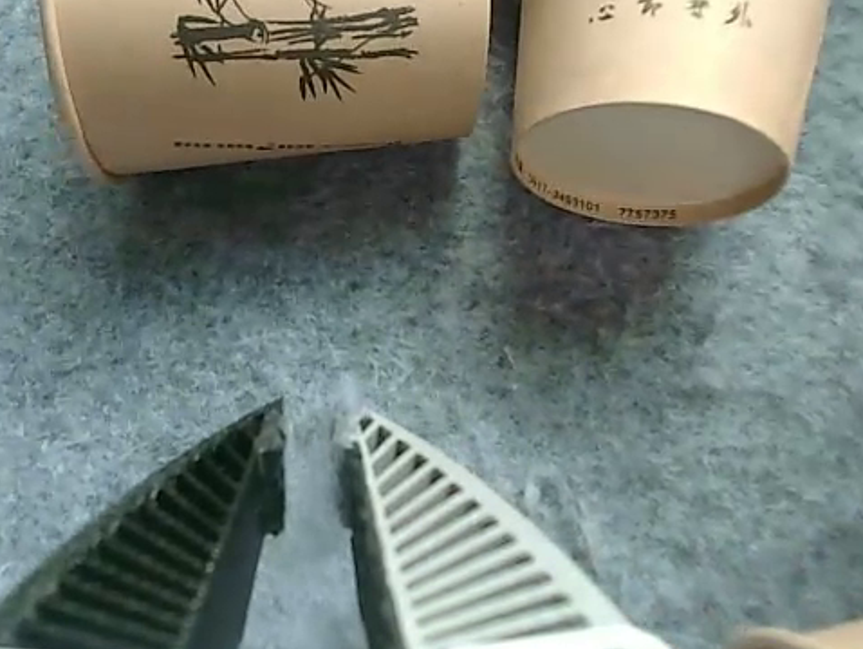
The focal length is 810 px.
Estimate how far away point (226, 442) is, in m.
0.124
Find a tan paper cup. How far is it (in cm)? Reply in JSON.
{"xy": [239, 15], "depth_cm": 16.0}
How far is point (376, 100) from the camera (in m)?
0.171
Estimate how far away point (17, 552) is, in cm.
18.3
